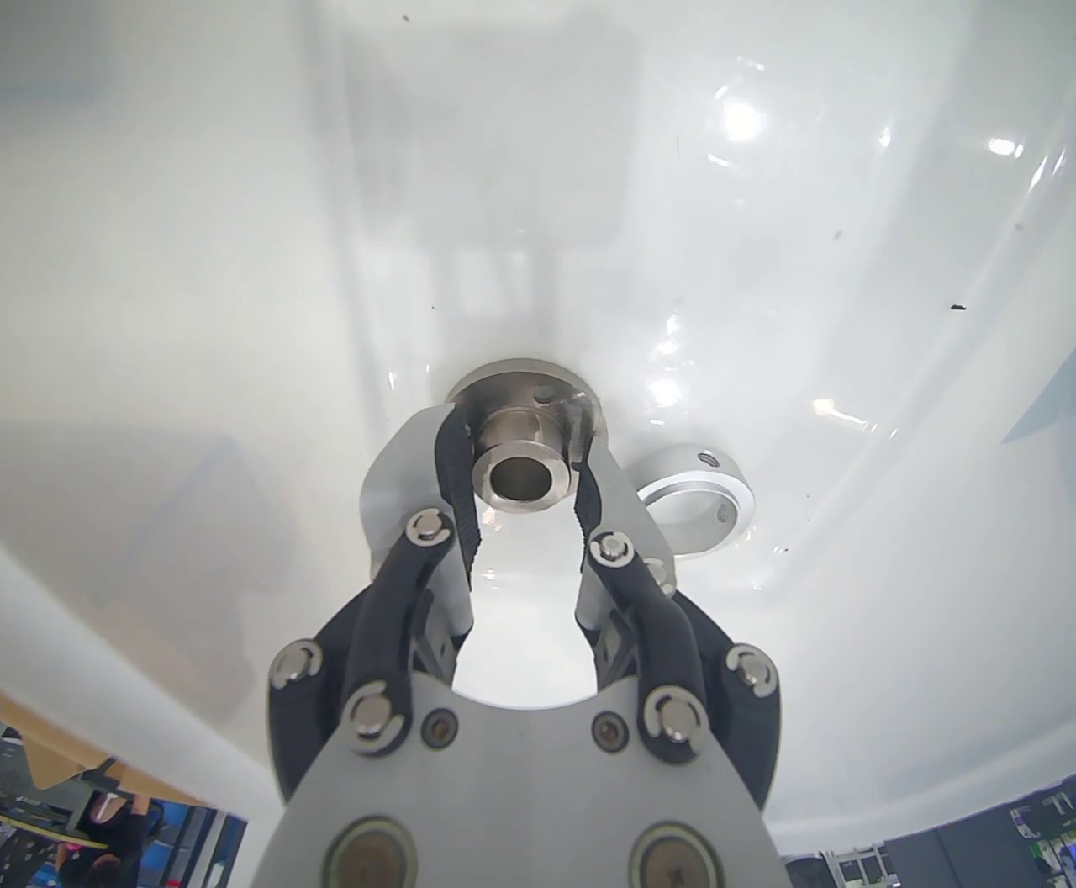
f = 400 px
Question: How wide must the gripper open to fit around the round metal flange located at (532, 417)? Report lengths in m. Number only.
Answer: 0.041

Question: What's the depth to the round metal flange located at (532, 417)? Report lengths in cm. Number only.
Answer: 12.1

